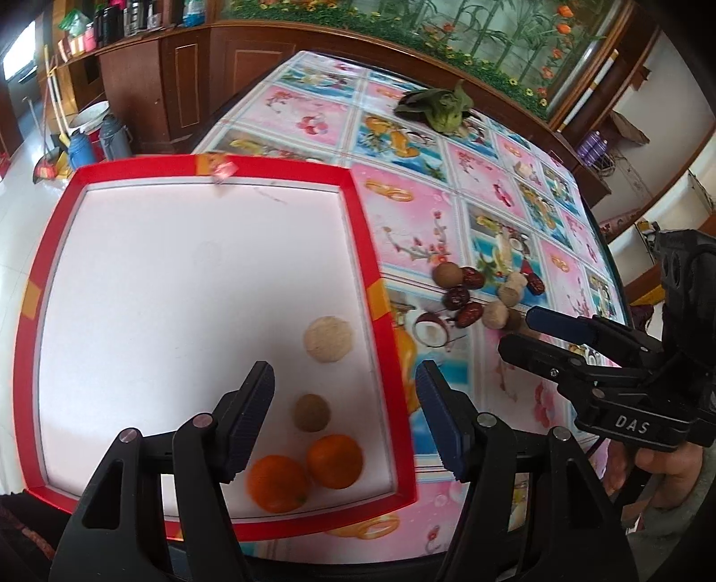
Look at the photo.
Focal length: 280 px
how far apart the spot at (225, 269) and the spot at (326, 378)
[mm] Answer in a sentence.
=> The segment joining the spot at (225, 269) and the spot at (326, 378) has a length of 101 mm.
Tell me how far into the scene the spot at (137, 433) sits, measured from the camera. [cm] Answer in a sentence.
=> The spot at (137, 433) appears at a camera distance of 6.2 cm.
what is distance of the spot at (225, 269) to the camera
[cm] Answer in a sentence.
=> The estimated depth of the spot at (225, 269) from the camera is 17.9 cm.
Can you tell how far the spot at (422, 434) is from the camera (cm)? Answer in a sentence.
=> In camera coordinates, the spot at (422, 434) has a depth of 17.3 cm.
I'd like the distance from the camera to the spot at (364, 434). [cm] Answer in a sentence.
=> In this image, the depth of the spot at (364, 434) is roughly 16.1 cm.
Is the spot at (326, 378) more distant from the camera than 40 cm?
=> no
